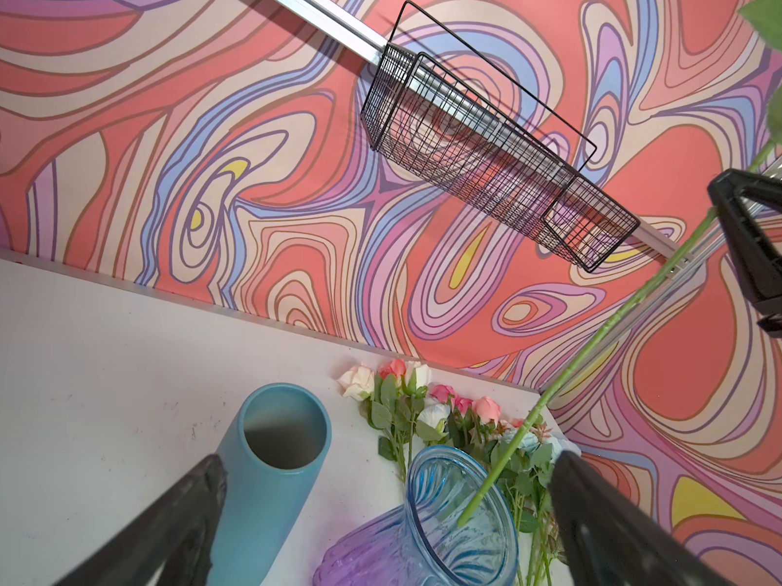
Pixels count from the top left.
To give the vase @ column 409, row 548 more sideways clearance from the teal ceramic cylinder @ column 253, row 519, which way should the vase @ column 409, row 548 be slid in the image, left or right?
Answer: right
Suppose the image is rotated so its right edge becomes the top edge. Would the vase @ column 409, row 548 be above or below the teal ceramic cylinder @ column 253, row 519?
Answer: above
